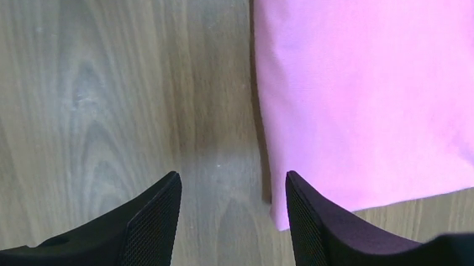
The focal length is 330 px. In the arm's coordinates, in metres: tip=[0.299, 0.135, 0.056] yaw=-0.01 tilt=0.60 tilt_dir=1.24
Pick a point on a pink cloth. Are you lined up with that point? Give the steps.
Pink cloth: at (382, 28)
Where the gripper would land, going straight down: (220, 150)
Error right in the image ≈ 0.087 m
Error up in the image ≈ 0.064 m
Image right, in the arm's axes = (cos(yaw), sin(yaw)) = (cos(-0.01), sin(-0.01)) = (1.000, -0.010)
Image up, in the arm's axes = (-sin(yaw), cos(yaw)) = (0.010, 1.000)
Move = error right × image right + error up × image up = 0.087 × (1.000, -0.010) + 0.064 × (0.010, 1.000) = (0.088, 0.063) m
New position = tip + move = (0.299, 0.135) + (0.088, 0.063) = (0.387, 0.198) m
Length of the move = √(0.088² + 0.063²) = 0.108 m
Lined up (within 0.02 m)? 0.108 ≥ 0.02, so no
